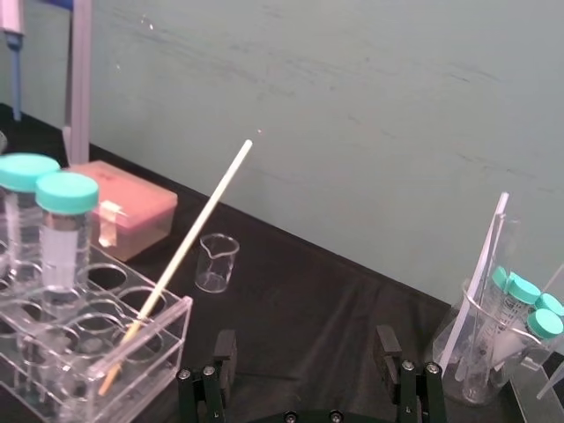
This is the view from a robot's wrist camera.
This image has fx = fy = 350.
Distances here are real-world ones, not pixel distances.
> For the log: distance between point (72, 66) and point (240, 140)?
39.0 cm
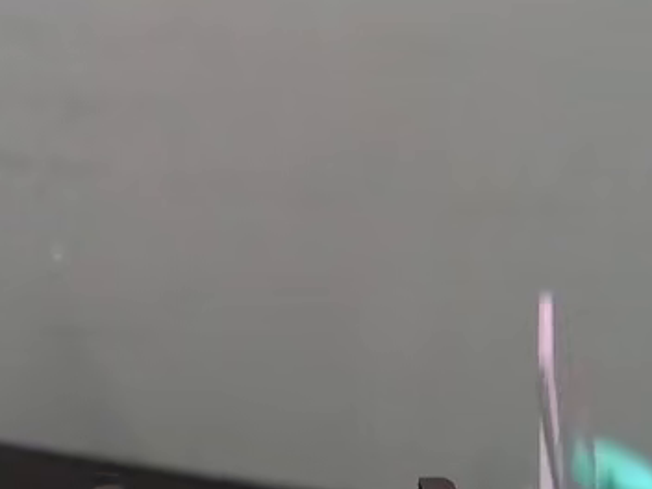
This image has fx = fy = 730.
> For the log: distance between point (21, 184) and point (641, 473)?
63.4 cm
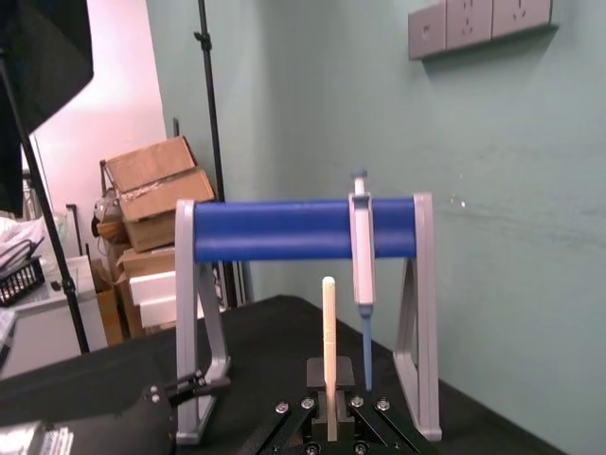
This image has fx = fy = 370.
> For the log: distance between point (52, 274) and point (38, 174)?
37.6 cm
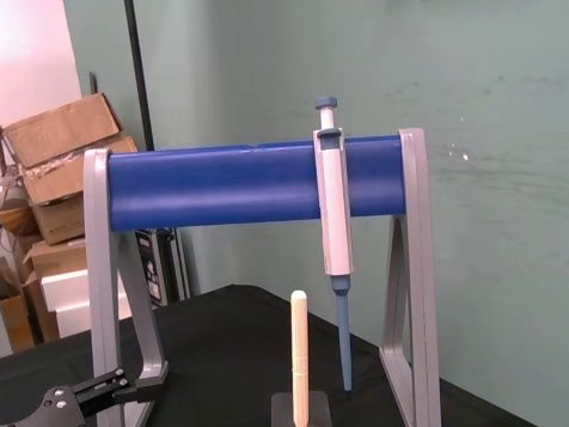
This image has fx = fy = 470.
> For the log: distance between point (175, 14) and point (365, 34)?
76.5 cm
